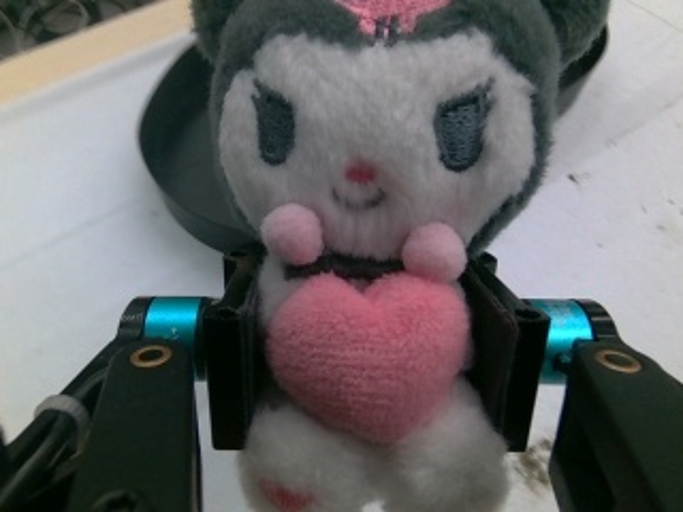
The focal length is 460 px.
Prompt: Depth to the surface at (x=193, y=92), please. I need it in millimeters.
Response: 271 mm

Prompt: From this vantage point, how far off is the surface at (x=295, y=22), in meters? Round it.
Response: 0.06 m

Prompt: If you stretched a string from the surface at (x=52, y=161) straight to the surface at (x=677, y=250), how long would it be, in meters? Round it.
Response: 0.34 m

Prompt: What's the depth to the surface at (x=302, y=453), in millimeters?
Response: 70 mm

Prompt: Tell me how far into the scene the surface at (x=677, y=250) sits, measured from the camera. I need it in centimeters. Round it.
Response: 25 cm

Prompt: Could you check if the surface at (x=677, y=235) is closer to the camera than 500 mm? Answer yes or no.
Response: yes

